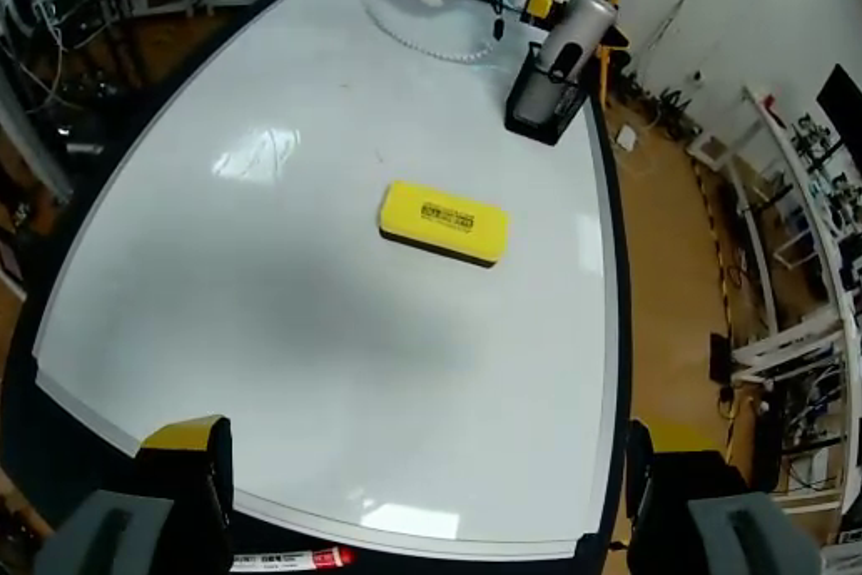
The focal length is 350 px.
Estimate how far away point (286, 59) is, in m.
0.398
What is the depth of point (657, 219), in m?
1.564
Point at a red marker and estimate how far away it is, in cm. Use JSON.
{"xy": [288, 559], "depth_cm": 18.0}
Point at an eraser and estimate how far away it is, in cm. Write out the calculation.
Position in the image: (441, 226)
Edge pixels: (382, 205), (507, 241)
Apparent span = √((507 − 382)² + (241 − 205)²) = 130 px
Real span ≈ 11.2 cm
Distance from the camera = focal length × real span / apparent span = 350 × 11.2 / 130 = 30.2 cm
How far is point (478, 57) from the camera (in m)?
0.468
